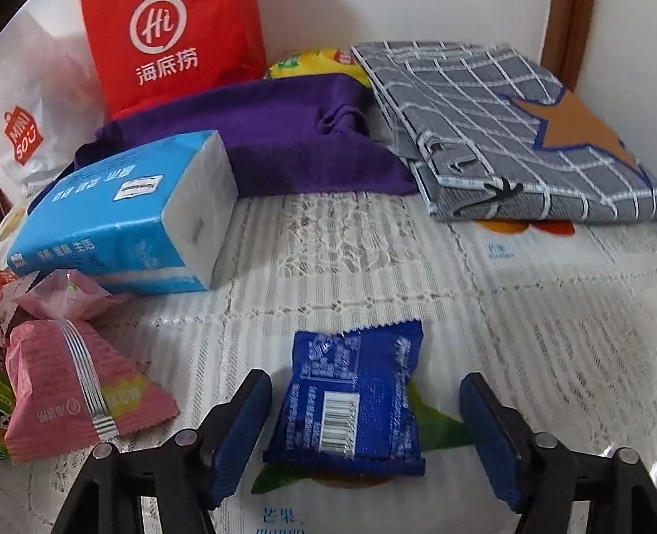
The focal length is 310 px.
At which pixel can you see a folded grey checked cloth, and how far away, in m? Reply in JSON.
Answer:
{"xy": [501, 127], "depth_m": 0.225}

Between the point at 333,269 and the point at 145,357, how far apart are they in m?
0.106

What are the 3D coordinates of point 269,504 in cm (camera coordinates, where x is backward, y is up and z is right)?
(-8.3, -7.9, -2.3)

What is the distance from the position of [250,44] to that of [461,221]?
1.075ft

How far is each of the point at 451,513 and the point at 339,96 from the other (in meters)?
0.303

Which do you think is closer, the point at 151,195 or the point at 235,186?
the point at 151,195

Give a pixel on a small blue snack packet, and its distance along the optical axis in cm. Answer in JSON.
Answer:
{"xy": [353, 397], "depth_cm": 9.7}

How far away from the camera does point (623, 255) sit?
14.7 cm

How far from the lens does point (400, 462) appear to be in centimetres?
8.2

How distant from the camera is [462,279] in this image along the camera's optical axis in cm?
14.5

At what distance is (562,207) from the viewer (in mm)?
154

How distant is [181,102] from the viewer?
0.331 metres

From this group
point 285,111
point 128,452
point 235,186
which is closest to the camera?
point 128,452

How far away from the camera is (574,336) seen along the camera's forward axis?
115 millimetres

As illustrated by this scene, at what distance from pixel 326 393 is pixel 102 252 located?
0.125 meters

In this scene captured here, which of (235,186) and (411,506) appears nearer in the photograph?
(411,506)

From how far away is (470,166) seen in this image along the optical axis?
0.153m

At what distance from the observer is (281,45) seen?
1.248ft

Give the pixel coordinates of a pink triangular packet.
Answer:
(69, 381)

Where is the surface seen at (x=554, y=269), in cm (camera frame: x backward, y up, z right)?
(-14.4, 0.1, 12.6)
